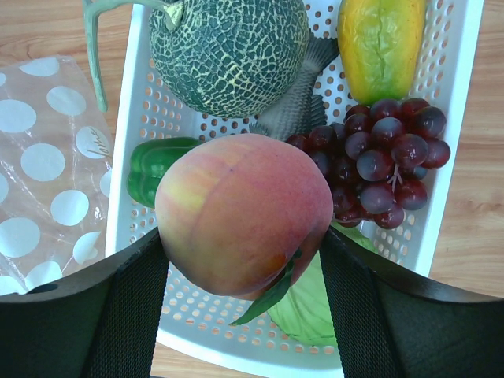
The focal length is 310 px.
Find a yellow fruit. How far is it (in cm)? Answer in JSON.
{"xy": [380, 31], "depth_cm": 22.2}
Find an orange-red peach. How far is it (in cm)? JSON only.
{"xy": [246, 200], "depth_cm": 10.2}
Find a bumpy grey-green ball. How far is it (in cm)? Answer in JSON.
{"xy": [233, 57], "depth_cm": 19.0}
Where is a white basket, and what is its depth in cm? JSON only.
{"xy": [197, 316], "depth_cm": 26.4}
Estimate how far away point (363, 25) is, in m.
0.23
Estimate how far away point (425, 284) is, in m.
0.07
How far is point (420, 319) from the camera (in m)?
0.06
